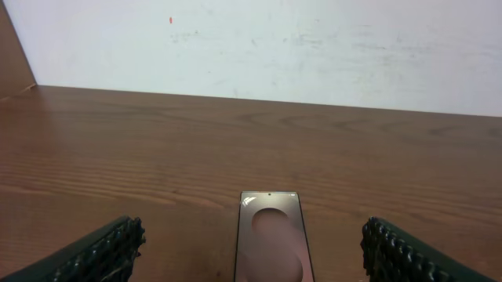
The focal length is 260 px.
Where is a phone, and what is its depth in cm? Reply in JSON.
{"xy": [272, 254], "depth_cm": 26.6}
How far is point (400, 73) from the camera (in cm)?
57.3
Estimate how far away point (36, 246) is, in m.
0.261
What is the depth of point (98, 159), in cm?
38.5
